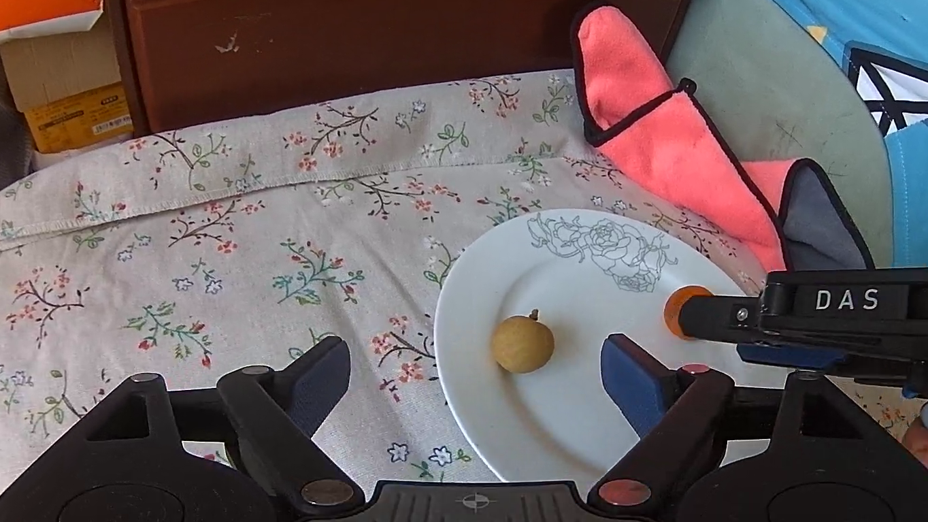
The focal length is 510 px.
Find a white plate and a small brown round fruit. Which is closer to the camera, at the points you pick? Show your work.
White plate: at (596, 275), depth ≈ 29.2 cm
Small brown round fruit: at (520, 339), depth ≈ 22.5 cm
Compare the depths: 22.5 < 29.2
Answer: small brown round fruit
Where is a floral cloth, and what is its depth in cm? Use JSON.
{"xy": [191, 256], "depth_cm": 25.1}
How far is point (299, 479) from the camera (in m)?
0.063
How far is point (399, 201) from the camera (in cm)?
31.1
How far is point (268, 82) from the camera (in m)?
0.299
